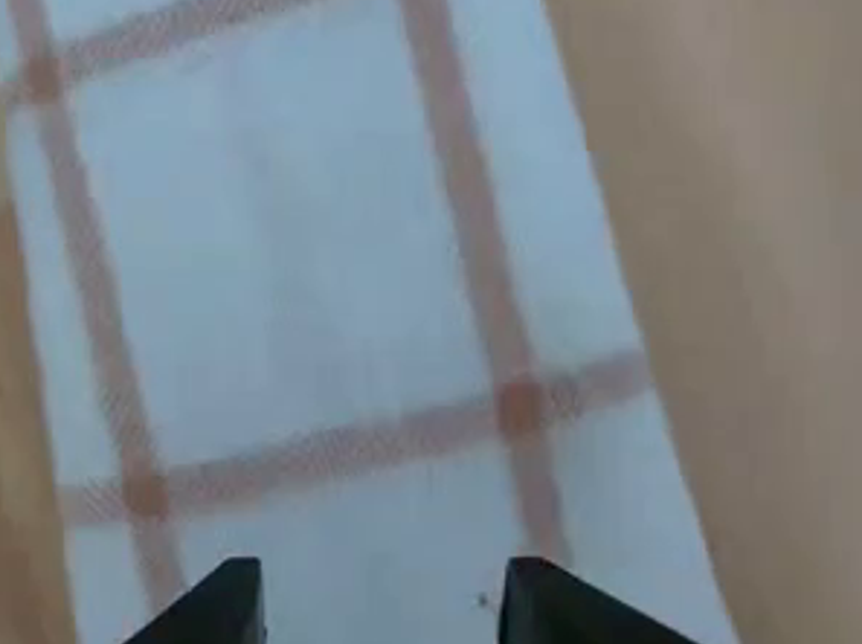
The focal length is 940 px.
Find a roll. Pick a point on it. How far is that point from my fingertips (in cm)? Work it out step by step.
Where the fingertips would meet: at (392, 604), depth: about 10.9 cm
Roll: at (338, 500), depth: about 15.4 cm
Ahead = object depth - fingertip depth = 15.4 - 10.9 = 4.5 cm
Right of the fingertips: about -0.4 cm
Down from the fingertips: about -0.9 cm
Straight-line distance = sqrt(ahead^2 + right^2 + down^2) = sqrt(4.5^2 + (-0.4)^2 + (-0.9)^2) = 4.6 cm
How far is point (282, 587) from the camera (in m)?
0.156
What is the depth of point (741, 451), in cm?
14.8
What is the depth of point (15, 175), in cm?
16.6
